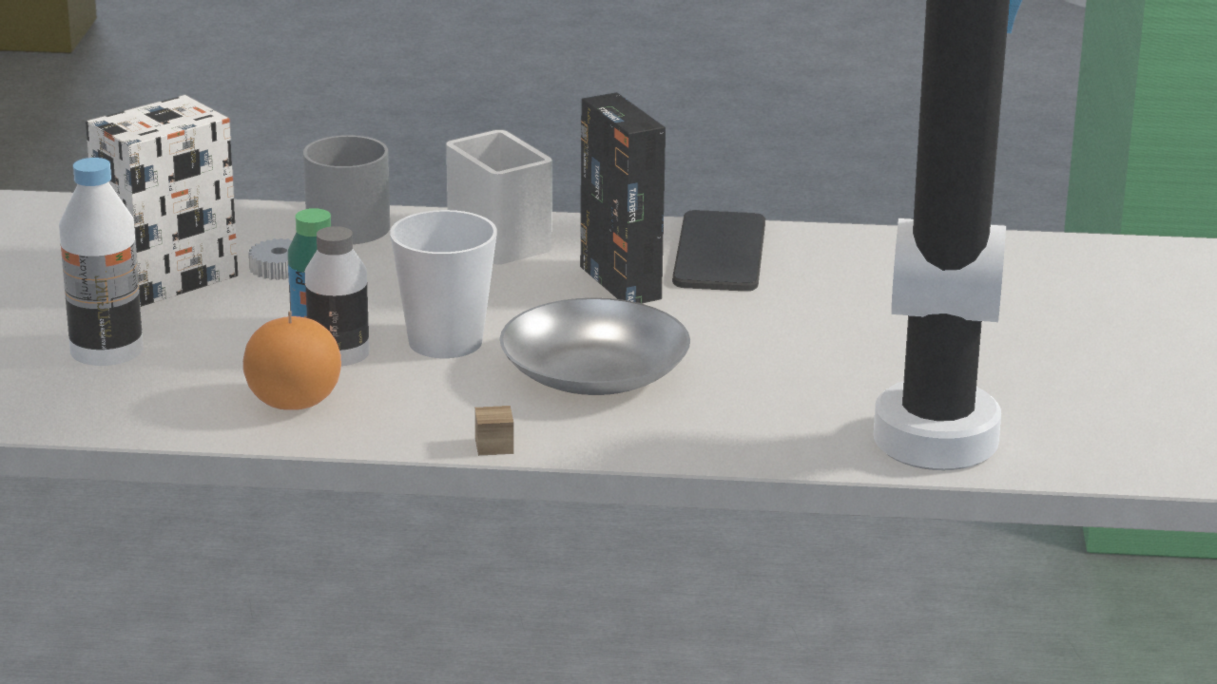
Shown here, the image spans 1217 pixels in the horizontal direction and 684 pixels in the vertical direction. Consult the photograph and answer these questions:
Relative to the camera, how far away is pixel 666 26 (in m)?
5.056

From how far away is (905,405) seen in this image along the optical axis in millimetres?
2118

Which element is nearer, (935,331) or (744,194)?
(935,331)

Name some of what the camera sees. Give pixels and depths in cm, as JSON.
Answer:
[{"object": "box", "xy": [173, 192], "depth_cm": 232.9}, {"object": "cube", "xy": [494, 430], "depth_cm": 210.7}]

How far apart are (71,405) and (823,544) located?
1379 millimetres

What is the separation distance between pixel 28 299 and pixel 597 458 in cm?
57.7

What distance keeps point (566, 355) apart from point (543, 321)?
0.040 metres

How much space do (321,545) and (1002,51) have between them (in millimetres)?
1625

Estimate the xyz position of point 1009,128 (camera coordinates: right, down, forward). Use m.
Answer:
(0.693, -0.369, 4.608)

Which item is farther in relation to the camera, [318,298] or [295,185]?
[295,185]

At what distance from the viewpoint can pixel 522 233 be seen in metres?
2.438

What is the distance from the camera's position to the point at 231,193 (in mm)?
2371

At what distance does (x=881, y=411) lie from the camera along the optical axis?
2.118m

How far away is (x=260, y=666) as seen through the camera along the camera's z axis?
308.9cm

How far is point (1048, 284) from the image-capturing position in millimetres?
2413

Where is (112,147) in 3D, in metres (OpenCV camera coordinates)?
(-0.429, -0.168, 2.305)

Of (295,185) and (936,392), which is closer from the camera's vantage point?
(936,392)

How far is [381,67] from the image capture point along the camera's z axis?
15.879 ft
